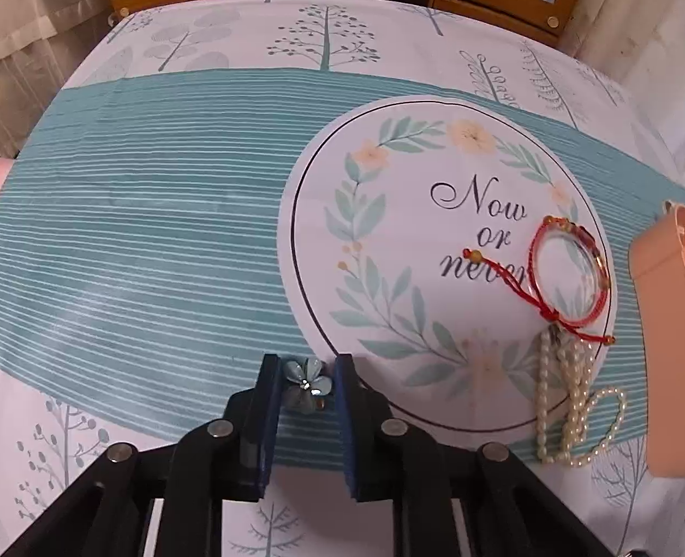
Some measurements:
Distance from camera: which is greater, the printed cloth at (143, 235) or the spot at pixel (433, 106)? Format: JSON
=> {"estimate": "spot at pixel (433, 106)"}
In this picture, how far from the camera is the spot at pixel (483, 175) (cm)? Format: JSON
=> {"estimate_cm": 17.6}
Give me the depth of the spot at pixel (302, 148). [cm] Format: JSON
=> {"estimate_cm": 17.1}
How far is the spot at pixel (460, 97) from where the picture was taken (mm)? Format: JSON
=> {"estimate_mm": 201}
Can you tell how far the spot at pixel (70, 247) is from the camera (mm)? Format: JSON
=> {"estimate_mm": 139}
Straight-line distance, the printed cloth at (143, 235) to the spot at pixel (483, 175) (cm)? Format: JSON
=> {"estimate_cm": 18.8}
